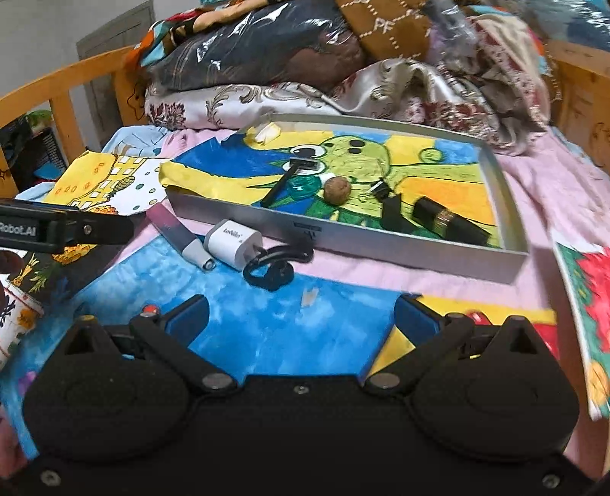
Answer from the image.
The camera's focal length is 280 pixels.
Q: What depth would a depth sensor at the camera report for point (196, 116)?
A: 49.9 centimetres
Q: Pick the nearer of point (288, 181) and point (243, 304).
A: point (243, 304)
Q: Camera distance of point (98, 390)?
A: 4.5 centimetres
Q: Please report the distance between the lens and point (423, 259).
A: 22.6 centimetres
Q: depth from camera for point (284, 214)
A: 24.7 centimetres
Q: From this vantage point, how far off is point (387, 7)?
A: 38.8 centimetres
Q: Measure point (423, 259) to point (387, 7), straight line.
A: 48.6 centimetres
